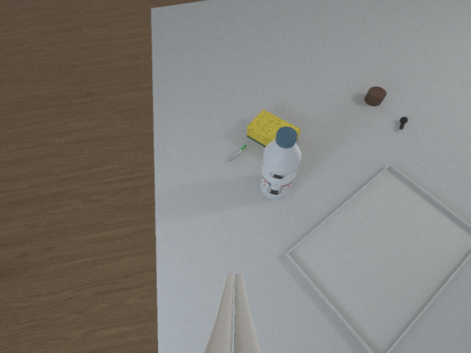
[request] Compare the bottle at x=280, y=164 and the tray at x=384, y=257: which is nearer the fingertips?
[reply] the bottle
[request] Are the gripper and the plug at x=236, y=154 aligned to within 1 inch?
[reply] yes
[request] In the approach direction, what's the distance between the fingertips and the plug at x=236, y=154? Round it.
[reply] 17 inches
